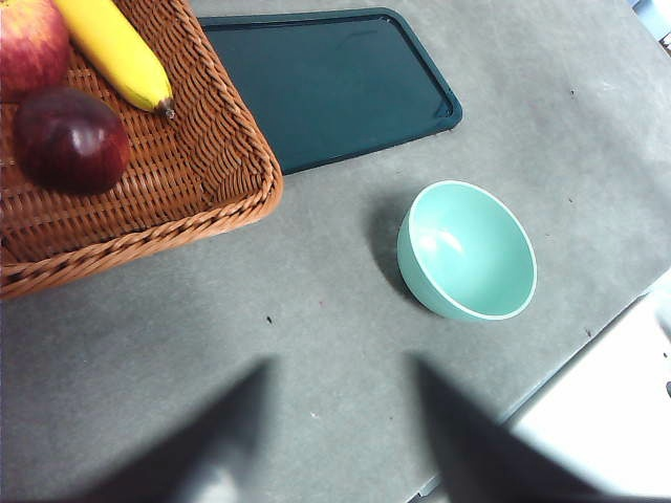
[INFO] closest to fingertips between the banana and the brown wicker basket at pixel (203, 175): the brown wicker basket
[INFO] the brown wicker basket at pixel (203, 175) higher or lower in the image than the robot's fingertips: higher
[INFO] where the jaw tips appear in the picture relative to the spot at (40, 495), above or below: above
